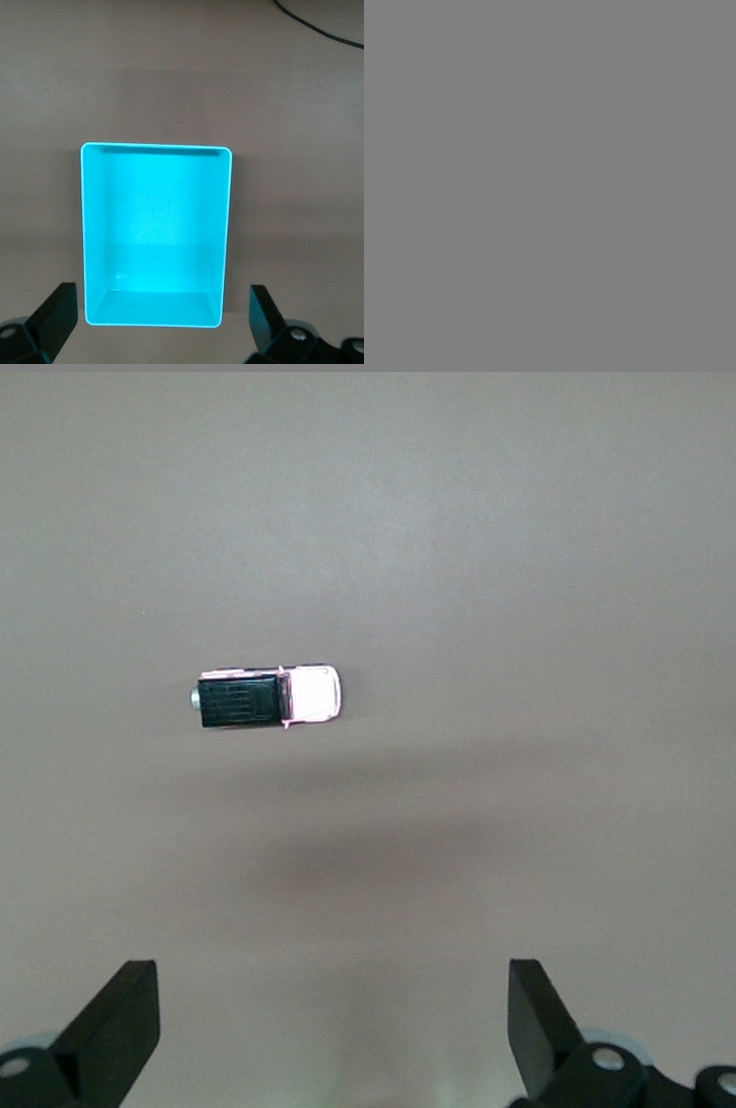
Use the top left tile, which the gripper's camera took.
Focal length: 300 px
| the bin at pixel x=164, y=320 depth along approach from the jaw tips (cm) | 32.5 |
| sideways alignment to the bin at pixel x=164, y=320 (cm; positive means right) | -2.3 |
